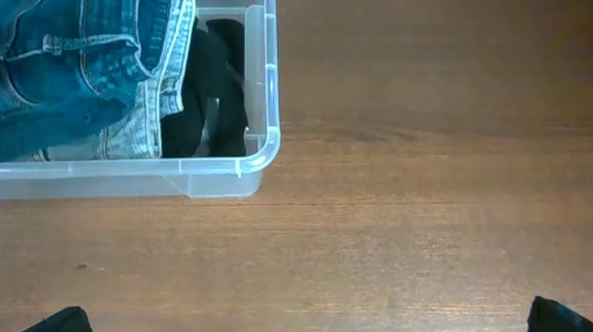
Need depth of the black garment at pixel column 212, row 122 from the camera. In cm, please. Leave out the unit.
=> 38.8
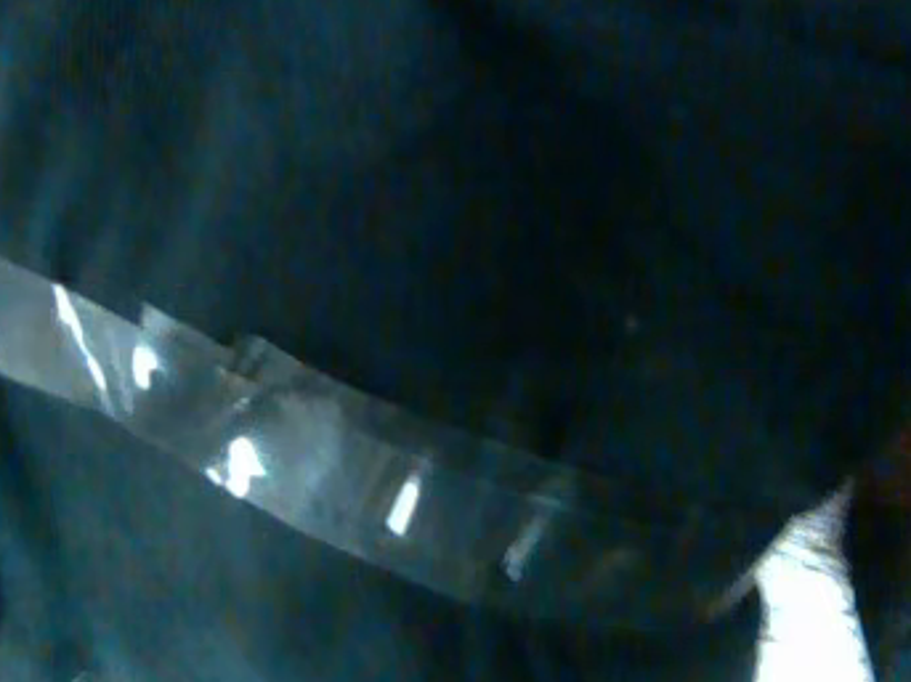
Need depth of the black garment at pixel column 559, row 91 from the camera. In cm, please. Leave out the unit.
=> 7.2
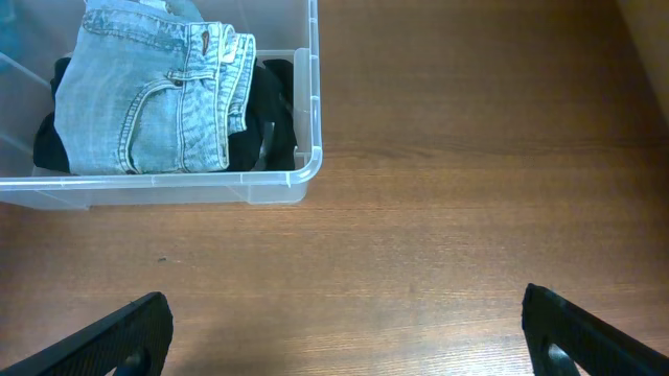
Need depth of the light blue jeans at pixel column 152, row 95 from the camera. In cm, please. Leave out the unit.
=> 35.9
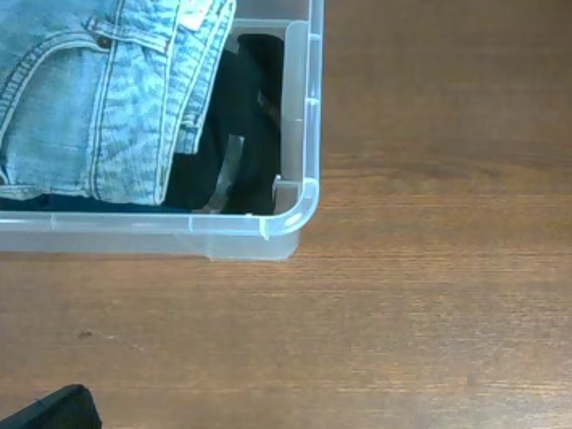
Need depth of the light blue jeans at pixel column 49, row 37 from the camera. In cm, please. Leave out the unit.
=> 33.7
